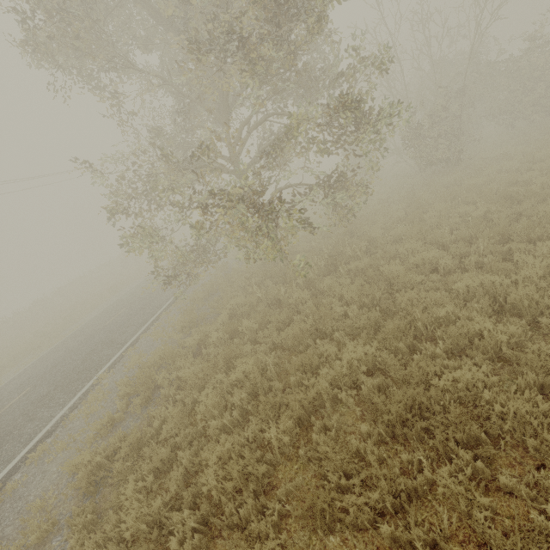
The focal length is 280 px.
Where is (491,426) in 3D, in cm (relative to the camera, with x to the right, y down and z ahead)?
(278, 194, 352)

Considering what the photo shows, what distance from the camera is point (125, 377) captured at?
815cm

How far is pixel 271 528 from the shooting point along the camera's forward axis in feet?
11.4

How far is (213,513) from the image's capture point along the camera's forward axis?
4.11m

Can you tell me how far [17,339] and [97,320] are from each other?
33.3 ft

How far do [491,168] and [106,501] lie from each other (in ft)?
57.1

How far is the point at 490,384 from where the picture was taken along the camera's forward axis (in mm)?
3947

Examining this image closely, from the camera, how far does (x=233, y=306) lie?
992 centimetres

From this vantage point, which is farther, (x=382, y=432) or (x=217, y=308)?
(x=217, y=308)

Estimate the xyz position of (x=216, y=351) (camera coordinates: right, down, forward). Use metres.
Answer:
(-1.69, 2.21, 7.89)

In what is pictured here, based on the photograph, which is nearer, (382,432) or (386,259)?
(382,432)

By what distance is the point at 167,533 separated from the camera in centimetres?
408

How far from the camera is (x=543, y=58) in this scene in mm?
13906

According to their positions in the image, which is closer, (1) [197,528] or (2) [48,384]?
(1) [197,528]

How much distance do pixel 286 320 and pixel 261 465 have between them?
3916mm

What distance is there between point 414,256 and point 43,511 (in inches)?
412

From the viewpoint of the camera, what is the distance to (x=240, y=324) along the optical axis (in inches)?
311

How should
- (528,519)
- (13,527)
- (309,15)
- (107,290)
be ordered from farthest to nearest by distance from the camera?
(107,290), (309,15), (13,527), (528,519)

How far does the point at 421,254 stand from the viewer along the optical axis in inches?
291

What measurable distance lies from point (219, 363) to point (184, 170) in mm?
7652

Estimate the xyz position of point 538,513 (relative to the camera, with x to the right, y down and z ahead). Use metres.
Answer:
(2.78, 2.51, 2.90)

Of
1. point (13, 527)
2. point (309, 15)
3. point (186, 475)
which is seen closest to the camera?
point (186, 475)

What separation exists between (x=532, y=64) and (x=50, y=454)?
2671 centimetres
